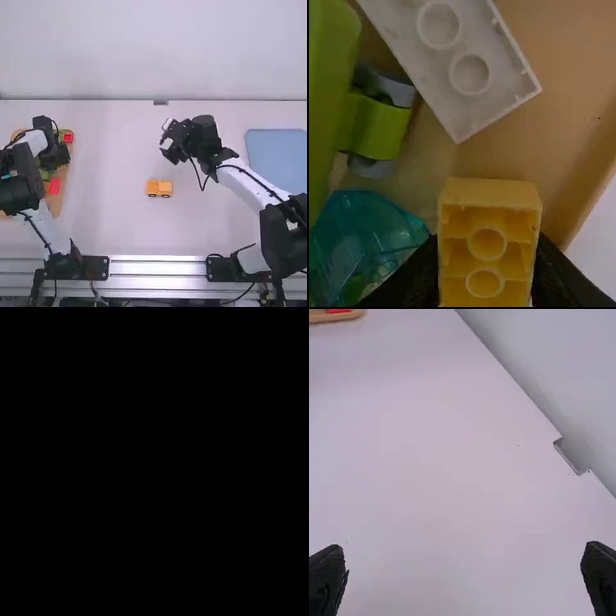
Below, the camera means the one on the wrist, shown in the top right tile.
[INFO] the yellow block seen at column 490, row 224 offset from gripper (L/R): right by 0.1 cm
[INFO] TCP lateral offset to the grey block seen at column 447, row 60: left by 1.2 cm
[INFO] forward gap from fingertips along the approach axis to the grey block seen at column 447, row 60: 1.0 cm
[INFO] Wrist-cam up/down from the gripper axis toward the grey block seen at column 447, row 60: up
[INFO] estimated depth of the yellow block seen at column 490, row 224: 7.6 cm
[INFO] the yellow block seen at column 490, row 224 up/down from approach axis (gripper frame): up by 2.1 cm
